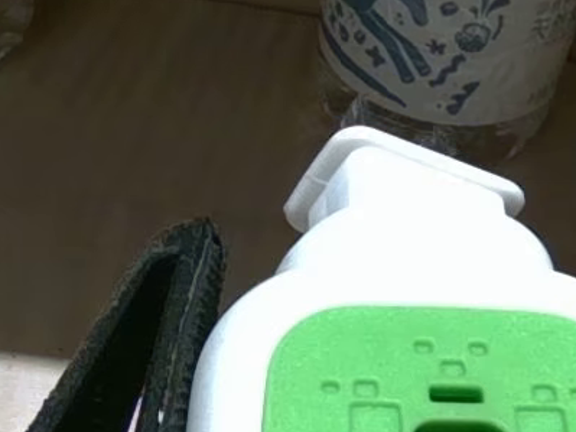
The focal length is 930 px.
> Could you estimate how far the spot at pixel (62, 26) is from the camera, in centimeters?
It's roughly 29.4 centimeters from the lens.
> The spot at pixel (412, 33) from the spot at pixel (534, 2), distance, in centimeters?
Best guess: 2.9 centimeters.
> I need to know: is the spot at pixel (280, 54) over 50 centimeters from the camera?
nope
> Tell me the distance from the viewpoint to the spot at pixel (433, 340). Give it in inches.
Approximately 3.5 inches.
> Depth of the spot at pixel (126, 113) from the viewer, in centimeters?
27.1 centimeters from the camera.
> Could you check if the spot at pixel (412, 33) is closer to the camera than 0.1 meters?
nope
